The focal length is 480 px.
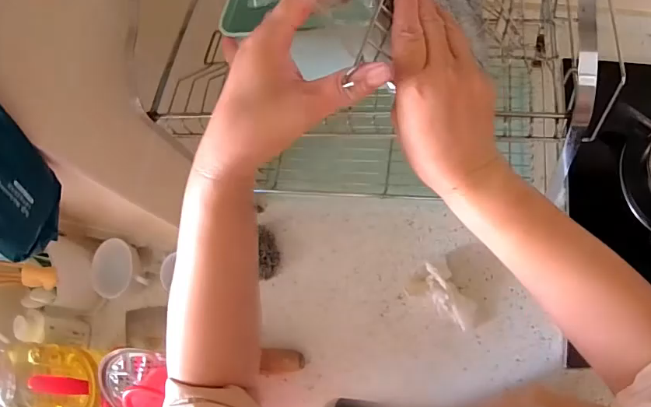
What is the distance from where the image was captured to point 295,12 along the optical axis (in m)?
0.267

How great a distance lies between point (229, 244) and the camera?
0.968 feet

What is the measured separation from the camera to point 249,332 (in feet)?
1.125

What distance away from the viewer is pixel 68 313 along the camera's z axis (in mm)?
760

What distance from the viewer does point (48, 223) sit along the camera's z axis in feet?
1.284

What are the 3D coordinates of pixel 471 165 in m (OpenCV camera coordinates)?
(0.091, -0.024, 0.289)

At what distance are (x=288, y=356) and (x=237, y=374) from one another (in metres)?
0.272

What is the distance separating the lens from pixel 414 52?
27.4 cm

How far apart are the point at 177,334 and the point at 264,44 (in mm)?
210

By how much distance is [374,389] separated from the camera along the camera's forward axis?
23.17 inches

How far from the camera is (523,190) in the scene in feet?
0.956

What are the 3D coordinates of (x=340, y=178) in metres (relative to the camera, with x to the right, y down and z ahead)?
(0.021, -0.035, 0.677)

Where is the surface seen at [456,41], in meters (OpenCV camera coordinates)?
(0.081, -0.103, 0.284)

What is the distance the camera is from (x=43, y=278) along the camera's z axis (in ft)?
1.860

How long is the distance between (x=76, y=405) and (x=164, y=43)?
1.655 feet

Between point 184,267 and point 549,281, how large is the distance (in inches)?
9.59
